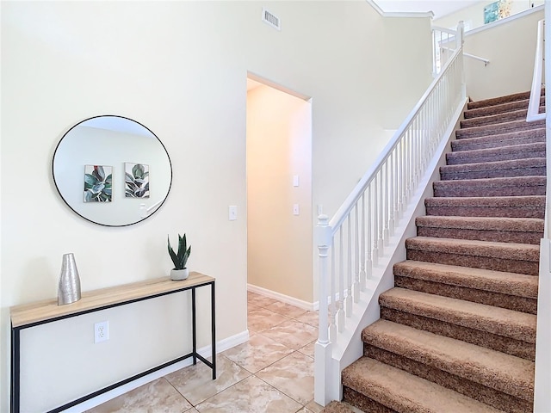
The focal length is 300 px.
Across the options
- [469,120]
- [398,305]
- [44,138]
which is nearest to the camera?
[44,138]

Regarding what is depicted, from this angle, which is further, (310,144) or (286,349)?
(310,144)

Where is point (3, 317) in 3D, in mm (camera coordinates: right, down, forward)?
(-1352, 555, 1483)

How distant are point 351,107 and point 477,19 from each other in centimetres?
424

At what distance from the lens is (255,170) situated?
384 centimetres

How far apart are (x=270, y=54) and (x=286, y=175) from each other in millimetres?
1270

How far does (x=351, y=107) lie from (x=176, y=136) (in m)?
2.32

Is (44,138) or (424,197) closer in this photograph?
(44,138)

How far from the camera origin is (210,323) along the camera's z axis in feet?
7.68

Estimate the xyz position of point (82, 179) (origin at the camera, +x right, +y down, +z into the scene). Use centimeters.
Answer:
(-111, -16, 171)

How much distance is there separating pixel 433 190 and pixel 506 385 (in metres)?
1.93

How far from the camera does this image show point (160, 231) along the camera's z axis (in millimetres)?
2041

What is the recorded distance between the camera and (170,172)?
2.07 metres

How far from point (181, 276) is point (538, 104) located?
3909 millimetres

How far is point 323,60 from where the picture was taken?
3.24 m

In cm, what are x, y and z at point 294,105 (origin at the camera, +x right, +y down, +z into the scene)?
(21, -113, 333)

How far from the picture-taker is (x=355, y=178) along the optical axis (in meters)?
3.71

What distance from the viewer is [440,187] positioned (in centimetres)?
290

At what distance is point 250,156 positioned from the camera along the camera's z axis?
12.8 ft

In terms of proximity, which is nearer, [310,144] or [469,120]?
[310,144]

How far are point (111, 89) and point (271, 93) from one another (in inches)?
84.0

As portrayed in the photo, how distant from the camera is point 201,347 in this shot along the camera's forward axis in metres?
2.29

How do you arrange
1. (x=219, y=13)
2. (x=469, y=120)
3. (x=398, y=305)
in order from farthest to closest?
(x=469, y=120) → (x=219, y=13) → (x=398, y=305)
